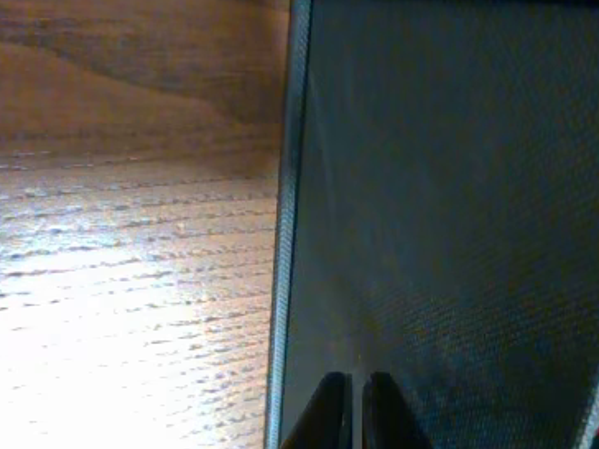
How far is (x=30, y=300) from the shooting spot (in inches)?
4.33

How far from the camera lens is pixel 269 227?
126 mm

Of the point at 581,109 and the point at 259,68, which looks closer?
the point at 581,109

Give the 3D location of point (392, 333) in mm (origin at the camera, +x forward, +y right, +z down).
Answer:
(96, 17, 20)

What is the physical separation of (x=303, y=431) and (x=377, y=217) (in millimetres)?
40

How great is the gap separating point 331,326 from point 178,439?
0.181 ft

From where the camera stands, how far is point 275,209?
0.125 meters

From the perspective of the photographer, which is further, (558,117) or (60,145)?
(60,145)

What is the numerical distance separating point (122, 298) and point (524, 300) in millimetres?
83

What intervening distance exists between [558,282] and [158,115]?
0.078 metres

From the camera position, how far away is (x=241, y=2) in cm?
10.3

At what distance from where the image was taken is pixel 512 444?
75mm

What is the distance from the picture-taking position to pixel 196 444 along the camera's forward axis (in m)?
0.143

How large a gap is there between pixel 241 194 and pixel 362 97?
0.038 m

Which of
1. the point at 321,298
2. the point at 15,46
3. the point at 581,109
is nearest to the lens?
the point at 581,109

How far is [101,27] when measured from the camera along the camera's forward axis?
9.5cm

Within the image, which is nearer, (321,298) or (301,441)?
(301,441)

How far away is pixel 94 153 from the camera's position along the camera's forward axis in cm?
10.4

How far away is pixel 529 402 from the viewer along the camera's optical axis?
7.1 centimetres

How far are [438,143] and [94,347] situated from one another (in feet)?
0.280

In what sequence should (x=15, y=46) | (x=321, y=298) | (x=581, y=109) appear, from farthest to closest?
(x=321, y=298) > (x=15, y=46) > (x=581, y=109)

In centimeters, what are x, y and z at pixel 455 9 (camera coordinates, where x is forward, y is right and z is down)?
(7.2, 2.2, -3.0)

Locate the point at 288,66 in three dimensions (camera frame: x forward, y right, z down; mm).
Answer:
(112, -2, -33)
